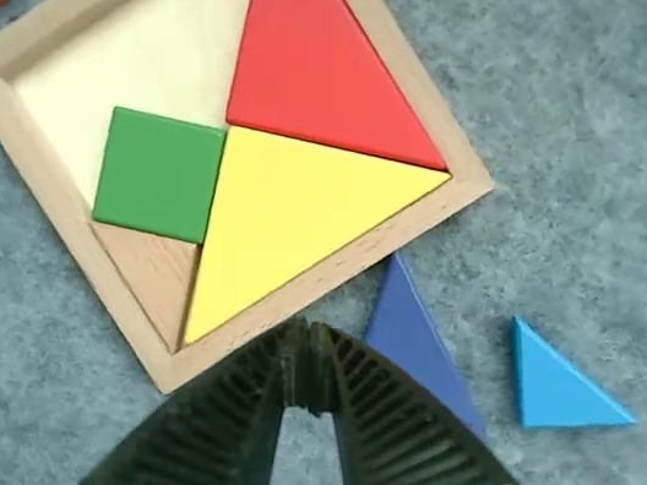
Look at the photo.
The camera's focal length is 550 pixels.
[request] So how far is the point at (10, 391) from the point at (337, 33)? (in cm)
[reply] 15.3cm
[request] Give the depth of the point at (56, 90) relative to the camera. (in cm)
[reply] 17.8cm
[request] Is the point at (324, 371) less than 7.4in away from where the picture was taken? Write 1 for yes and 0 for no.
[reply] 1
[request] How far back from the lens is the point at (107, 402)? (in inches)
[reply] 7.2in
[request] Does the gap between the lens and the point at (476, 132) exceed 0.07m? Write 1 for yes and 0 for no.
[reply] 1
